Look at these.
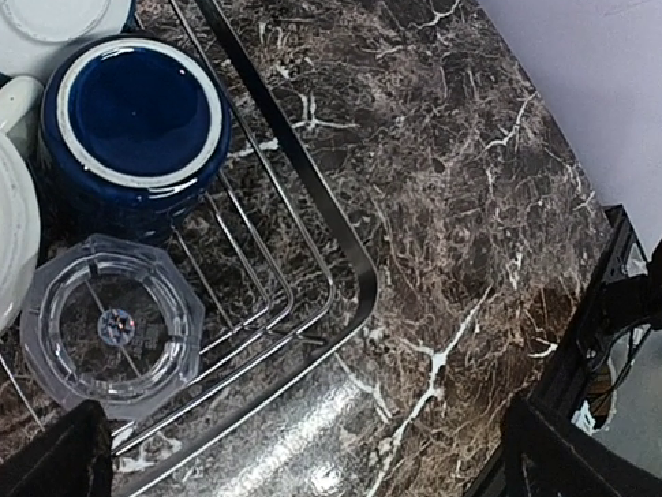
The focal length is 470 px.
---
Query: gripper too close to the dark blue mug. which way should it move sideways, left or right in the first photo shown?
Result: right
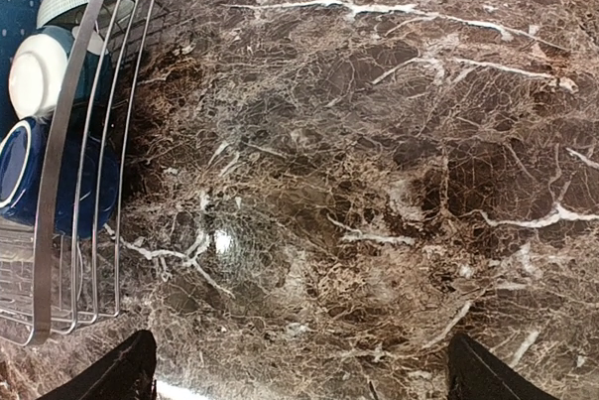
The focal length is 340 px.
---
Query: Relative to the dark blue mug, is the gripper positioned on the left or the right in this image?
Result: right
